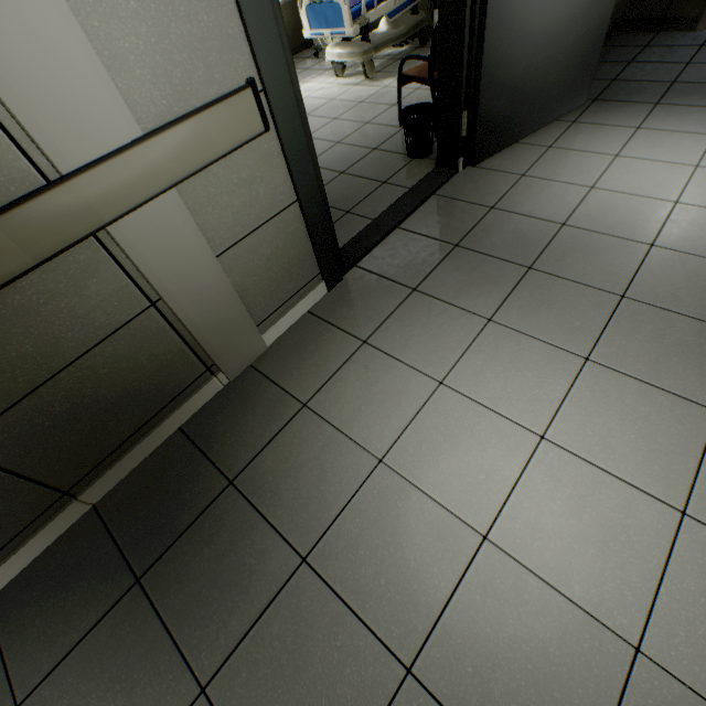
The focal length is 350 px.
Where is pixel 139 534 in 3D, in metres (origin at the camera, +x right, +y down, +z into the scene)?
(-0.95, 0.81, 1.58)

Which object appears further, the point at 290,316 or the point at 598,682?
the point at 290,316

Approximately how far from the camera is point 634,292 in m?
1.91

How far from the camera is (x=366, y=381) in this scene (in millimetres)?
1866

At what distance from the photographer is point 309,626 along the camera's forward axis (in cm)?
127

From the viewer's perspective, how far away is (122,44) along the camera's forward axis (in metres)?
1.10

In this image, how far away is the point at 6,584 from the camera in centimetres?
155

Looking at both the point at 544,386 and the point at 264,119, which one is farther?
the point at 544,386

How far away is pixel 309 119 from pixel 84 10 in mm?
3882

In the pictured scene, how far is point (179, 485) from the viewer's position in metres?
1.69

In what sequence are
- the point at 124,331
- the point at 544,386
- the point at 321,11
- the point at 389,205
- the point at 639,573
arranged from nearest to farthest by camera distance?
the point at 639,573 < the point at 124,331 < the point at 544,386 < the point at 389,205 < the point at 321,11

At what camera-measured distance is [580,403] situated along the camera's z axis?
5.22ft

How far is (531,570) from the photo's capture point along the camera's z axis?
125cm

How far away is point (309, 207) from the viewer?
191cm

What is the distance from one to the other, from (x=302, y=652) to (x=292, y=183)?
1.98 meters

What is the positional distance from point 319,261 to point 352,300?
0.32 m

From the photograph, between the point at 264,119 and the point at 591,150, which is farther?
the point at 591,150

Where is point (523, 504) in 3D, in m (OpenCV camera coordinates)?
(0.67, 0.59, 1.38)

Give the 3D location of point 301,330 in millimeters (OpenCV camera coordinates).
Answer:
(-316, -140, 2178)

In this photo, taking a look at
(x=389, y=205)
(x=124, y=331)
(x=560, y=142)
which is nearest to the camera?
(x=124, y=331)

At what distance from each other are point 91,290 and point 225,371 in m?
0.77

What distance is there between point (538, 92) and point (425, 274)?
199cm

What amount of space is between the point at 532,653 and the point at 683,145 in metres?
3.53
